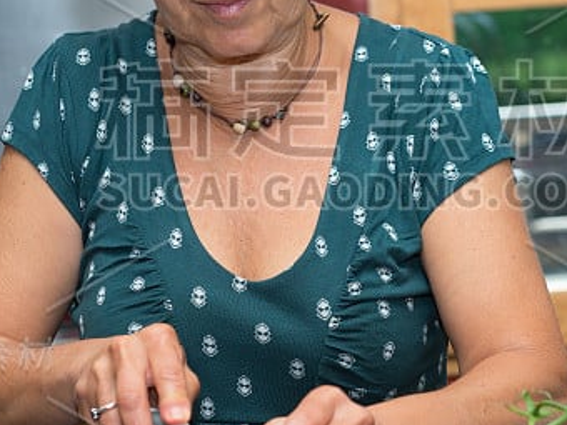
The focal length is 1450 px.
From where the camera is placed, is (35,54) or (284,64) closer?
(284,64)

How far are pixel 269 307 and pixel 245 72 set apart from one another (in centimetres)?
22

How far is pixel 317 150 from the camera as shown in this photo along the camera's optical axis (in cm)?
132

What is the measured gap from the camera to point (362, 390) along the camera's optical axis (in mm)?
1297

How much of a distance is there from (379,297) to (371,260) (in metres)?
0.03

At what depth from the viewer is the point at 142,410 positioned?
3.34 ft

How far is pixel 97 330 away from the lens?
1.30 metres

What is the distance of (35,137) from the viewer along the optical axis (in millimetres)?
1337

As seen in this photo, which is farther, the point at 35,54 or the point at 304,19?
the point at 35,54

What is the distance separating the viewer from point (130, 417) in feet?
3.35

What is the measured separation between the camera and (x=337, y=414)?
987 millimetres

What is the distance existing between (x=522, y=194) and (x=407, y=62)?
2.64ft

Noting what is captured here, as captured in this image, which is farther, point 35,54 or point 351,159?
point 35,54

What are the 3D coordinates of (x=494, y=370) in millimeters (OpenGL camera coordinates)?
(167, -126, -1151)

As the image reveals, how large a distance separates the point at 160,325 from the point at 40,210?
0.32 m

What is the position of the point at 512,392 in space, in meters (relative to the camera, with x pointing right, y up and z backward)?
(0.18, -0.14, -1.14)

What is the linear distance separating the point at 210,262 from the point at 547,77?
0.96 metres

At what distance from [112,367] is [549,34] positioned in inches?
47.7

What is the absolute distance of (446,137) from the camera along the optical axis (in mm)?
1298

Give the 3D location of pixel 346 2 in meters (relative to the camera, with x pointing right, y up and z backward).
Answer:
(0.09, 0.29, -2.00)

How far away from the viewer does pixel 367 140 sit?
1317 millimetres
